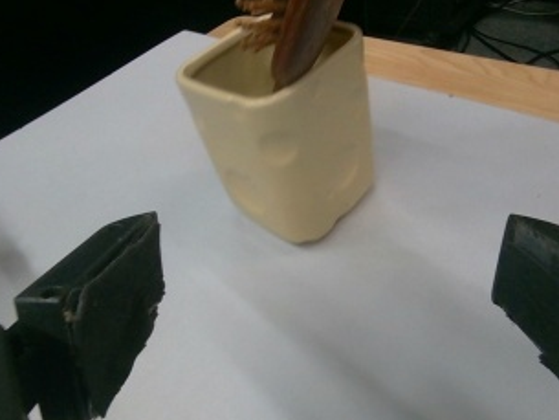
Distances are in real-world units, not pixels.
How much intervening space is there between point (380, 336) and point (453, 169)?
5.15 inches

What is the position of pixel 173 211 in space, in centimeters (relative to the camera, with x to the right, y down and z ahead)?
(-8.1, 0.1, 30.6)

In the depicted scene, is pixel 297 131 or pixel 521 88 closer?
pixel 297 131

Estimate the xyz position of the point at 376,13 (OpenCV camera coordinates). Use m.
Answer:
(0.385, -0.778, 1.569)

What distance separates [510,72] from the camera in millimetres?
357

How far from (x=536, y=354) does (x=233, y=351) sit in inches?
5.85

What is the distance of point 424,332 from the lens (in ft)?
0.654

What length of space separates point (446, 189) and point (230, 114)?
0.152 m

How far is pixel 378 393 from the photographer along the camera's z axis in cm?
18.5

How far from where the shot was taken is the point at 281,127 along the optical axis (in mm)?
184

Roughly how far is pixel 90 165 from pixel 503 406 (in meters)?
0.367

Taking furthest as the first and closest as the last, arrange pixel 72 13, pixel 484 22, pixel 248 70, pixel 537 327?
pixel 484 22 → pixel 72 13 → pixel 248 70 → pixel 537 327

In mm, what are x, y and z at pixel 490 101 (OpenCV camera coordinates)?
(180, -93, 336)

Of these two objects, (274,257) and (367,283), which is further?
(274,257)

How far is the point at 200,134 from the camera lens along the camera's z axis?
9.14 inches

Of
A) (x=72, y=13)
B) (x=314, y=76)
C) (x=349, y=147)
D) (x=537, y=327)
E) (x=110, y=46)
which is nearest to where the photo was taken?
(x=537, y=327)

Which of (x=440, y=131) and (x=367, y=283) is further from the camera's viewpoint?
(x=440, y=131)

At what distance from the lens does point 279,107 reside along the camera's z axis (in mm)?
177

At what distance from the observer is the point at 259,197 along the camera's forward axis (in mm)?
233

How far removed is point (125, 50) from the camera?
115.9cm

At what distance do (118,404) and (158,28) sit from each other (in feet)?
3.788

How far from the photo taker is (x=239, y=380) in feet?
0.674

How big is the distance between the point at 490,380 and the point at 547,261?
13.0 centimetres
